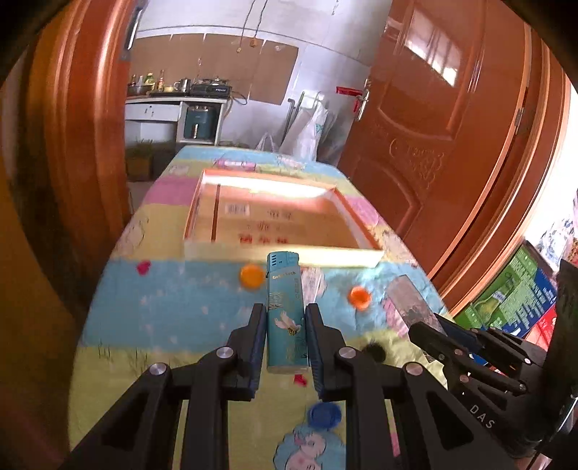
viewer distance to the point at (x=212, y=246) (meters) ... 0.26
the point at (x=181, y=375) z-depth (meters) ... 0.07
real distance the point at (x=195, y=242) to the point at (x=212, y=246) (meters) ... 0.02
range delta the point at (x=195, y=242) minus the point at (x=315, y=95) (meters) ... -1.55
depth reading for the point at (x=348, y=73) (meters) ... 1.65
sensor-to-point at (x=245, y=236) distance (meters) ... 0.33
